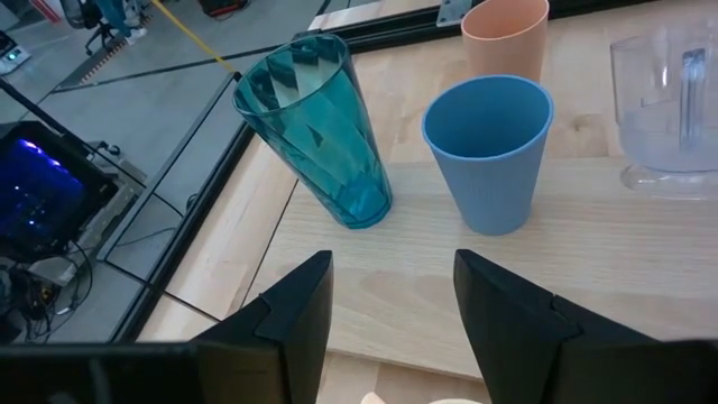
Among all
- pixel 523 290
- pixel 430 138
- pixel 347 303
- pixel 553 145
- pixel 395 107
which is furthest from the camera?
pixel 395 107

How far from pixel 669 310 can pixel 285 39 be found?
3.114 meters

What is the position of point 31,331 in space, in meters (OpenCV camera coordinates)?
(-1.569, 0.597, 1.710)

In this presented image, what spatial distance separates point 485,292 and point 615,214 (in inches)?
9.93

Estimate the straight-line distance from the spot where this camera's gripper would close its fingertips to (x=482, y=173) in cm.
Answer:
13.7

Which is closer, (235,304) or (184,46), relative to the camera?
(235,304)

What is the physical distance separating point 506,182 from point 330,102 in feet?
0.410

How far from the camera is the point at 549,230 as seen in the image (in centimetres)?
28.5

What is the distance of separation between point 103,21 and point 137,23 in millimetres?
405

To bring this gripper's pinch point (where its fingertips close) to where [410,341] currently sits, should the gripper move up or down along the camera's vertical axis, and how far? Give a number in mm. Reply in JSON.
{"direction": "down", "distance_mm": 82}

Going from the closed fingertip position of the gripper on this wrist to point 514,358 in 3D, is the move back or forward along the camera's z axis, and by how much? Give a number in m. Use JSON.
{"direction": "back", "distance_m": 0.037}

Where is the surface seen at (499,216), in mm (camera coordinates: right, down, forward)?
(103, 7, 271)

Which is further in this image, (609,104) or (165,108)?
(165,108)

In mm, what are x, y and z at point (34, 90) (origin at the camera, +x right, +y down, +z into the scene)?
(-3517, -1241, 3858)

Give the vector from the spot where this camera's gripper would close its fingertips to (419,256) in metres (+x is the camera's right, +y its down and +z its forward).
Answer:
(0.039, 0.024, 0.201)

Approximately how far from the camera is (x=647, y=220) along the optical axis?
0.264m

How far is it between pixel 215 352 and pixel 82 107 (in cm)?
451.9

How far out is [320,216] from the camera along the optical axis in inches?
14.88

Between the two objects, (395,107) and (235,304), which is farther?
(395,107)

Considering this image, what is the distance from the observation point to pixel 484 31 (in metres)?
0.378

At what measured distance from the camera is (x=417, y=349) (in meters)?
0.263

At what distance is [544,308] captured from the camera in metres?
0.069

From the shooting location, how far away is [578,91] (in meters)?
0.419

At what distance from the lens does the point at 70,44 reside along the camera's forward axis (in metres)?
4.348

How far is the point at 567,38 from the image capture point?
1.583 ft

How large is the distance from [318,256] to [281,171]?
43.3cm

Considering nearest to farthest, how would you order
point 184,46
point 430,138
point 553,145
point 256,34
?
point 430,138 → point 553,145 → point 256,34 → point 184,46
